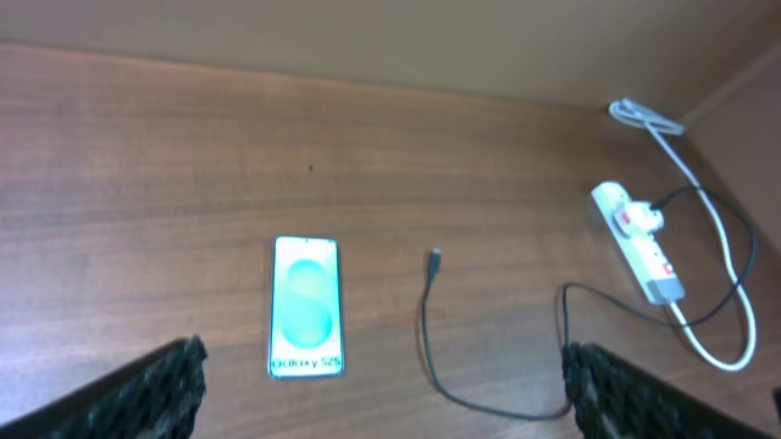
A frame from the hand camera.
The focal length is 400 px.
length of the phone:
14.5 cm.
grip width for the phone:
6.9 cm.
